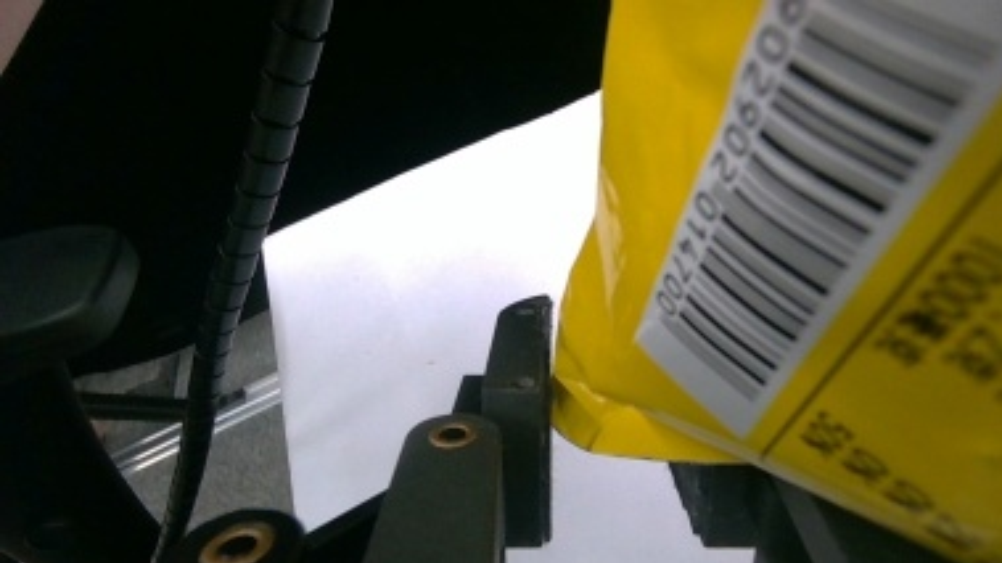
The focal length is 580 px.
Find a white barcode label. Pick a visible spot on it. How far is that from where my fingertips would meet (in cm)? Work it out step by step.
Where the fingertips would meet: pixel (605, 350), depth: about 11.2 cm
White barcode label: pixel (873, 77), depth: about 4.0 cm
Ahead = object depth - fingertip depth = 4.0 - 11.2 = -7.2 cm
Right of the fingertips: about 1.3 cm
Down from the fingertips: about -2.3 cm
Straight-line distance = sqrt(ahead^2 + right^2 + down^2) = sqrt((-7.2)^2 + 1.3^2 + (-2.3)^2) = 7.7 cm
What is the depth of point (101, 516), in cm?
25.7
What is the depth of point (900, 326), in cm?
4.6
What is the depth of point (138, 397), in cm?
118.8
